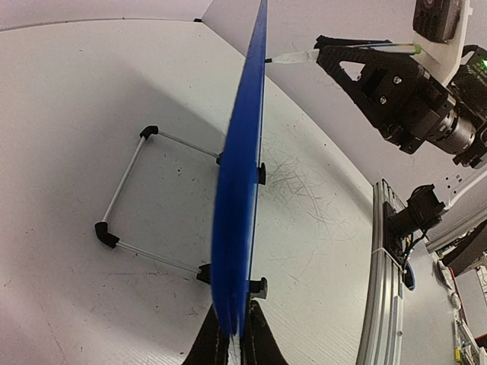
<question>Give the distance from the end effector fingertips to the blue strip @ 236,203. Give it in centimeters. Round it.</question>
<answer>about 6 cm</answer>
